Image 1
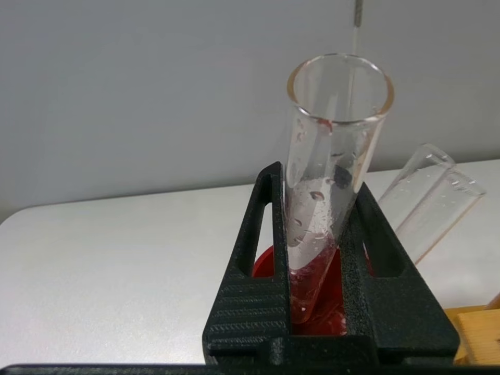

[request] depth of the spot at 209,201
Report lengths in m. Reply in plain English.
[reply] The distance from the camera to the spot at 209,201 comes out to 0.361 m.
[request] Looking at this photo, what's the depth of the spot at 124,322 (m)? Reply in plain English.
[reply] Looking through the camera, the spot at 124,322 is about 0.287 m away.
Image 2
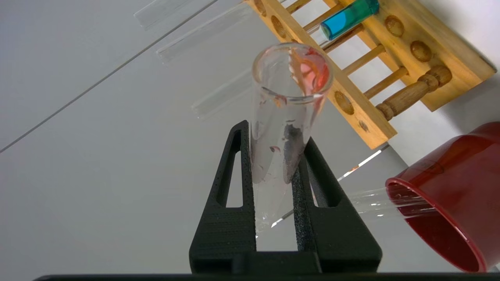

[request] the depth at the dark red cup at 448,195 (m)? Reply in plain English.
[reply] From the lens, the dark red cup at 448,195 is about 0.170 m away.
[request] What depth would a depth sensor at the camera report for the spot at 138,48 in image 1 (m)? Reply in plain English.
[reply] The camera sees the spot at 138,48 in image 1 at a depth of 0.266 m.
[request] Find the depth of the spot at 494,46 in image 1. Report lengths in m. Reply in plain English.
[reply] The camera sees the spot at 494,46 in image 1 at a depth of 0.254 m.
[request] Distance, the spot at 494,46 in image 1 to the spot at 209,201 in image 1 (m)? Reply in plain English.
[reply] In the real scene, the spot at 494,46 in image 1 and the spot at 209,201 in image 1 are separated by 0.293 m, point to point.
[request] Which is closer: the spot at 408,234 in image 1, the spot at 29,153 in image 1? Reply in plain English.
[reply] Looking at the spot at 408,234 in image 1 and the spot at 29,153 in image 1, what sits nearer the lens is the spot at 408,234 in image 1.
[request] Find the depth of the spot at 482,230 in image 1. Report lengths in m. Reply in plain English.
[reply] The estimated depth of the spot at 482,230 in image 1 from the camera is 0.283 m.
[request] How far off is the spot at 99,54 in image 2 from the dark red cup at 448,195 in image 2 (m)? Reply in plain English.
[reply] distance from the dark red cup at 448,195 in image 2 to the spot at 99,54 in image 2 is roughly 0.592 m
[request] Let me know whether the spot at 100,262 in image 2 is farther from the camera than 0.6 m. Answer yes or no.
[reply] no
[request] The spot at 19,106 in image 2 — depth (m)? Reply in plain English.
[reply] Looking through the camera, the spot at 19,106 in image 2 is about 0.521 m away.
